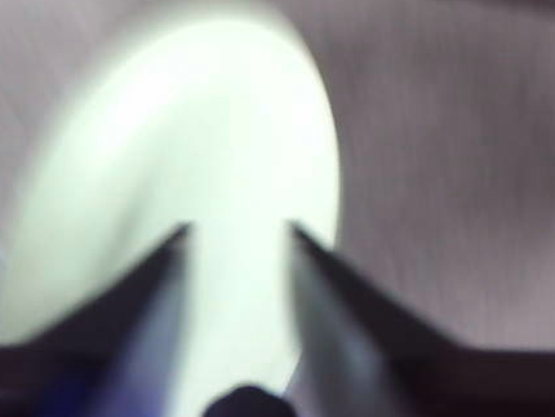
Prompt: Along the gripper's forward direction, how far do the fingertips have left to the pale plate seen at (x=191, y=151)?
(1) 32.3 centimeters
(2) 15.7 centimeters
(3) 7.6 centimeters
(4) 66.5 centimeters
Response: 2

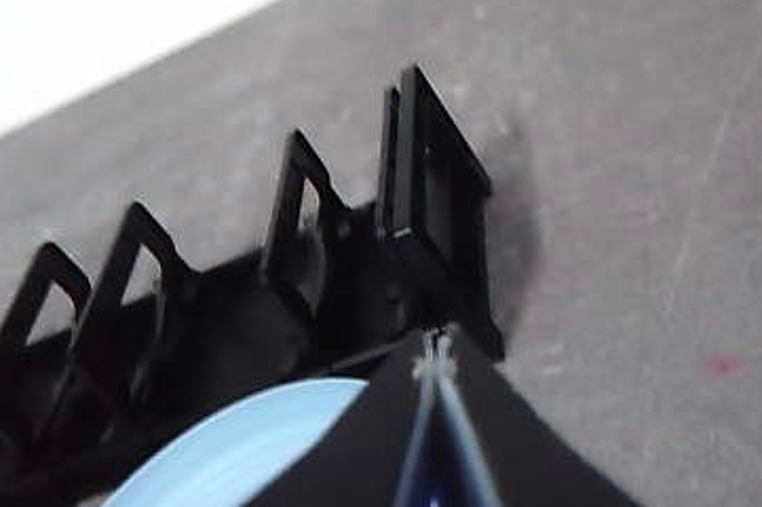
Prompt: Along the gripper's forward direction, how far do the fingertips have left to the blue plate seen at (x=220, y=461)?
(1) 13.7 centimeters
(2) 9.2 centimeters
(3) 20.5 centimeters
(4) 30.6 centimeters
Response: 3

